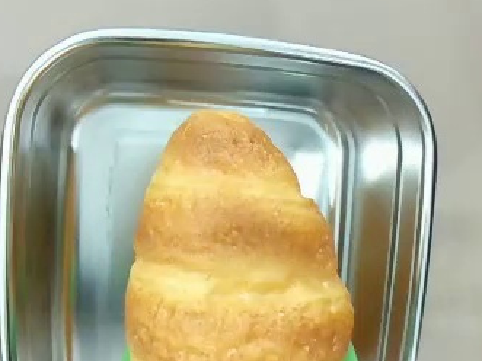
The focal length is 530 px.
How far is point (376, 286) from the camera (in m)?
0.181
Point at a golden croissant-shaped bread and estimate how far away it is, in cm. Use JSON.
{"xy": [235, 316], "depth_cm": 9.9}
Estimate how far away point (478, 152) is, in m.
0.219
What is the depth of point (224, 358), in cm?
9.8
